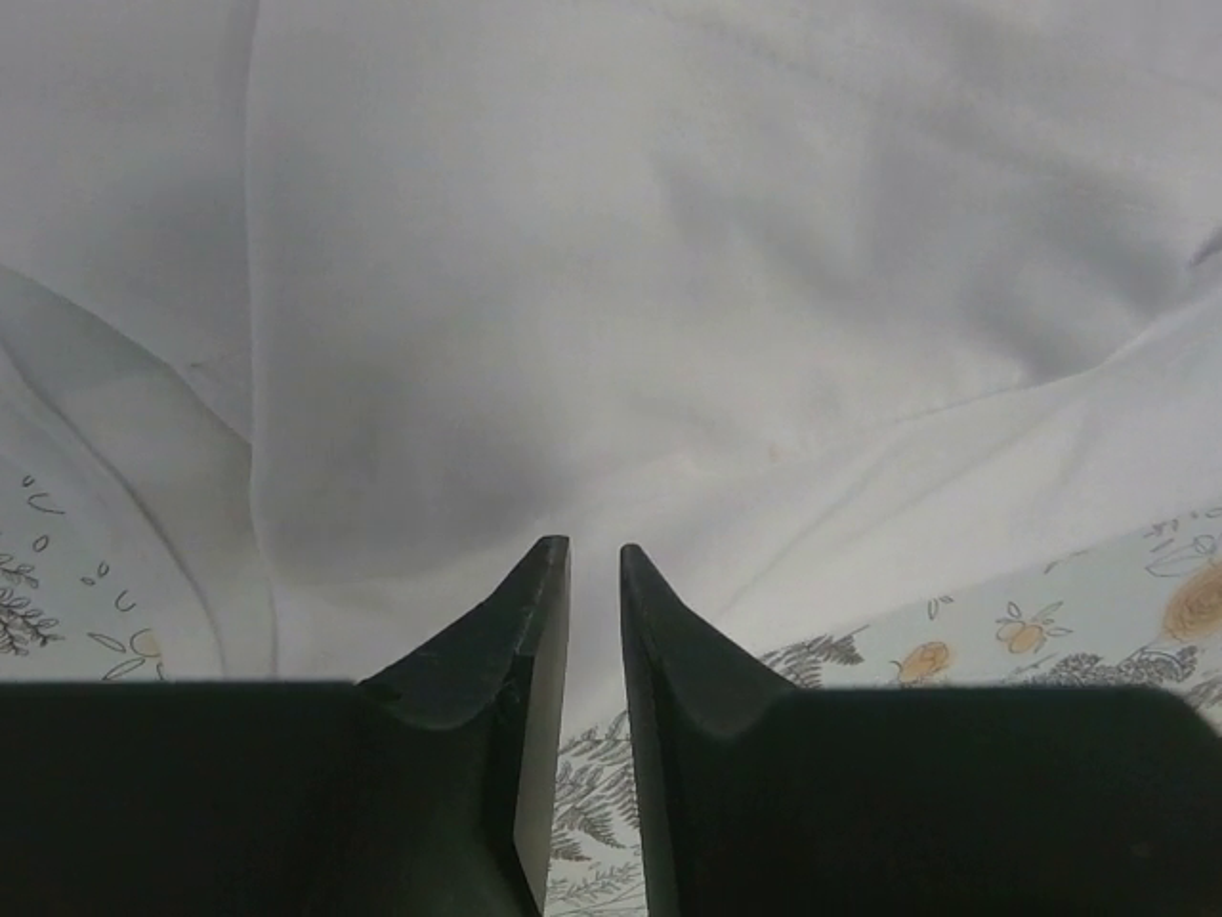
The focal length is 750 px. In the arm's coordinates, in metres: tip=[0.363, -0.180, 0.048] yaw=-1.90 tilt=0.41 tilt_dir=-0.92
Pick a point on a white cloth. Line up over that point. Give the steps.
White cloth: at (760, 291)
Going straight down, the gripper lands at: (564, 490)
Gap right in the picture ≈ 0.042 m
Gap up in the picture ≈ 0.044 m
Picture right, in the arm's axes = (cos(yaw), sin(yaw)) = (cos(-1.90), sin(-1.90)) = (-0.323, -0.946)
Picture up, in the arm's axes = (-sin(yaw), cos(yaw)) = (0.946, -0.323)
Move = gap right × picture right + gap up × picture up = 0.042 × (-0.323, -0.946) + 0.044 × (0.946, -0.323) = (0.028, -0.054) m
Target = tip + move = (0.363, -0.180) + (0.028, -0.054) = (0.391, -0.234) m
Length of the move = √(0.028² + (-0.054)²) = 0.061 m
Lined up to begin with (within 0.02 m)? 0.061 ≥ 0.02, so no
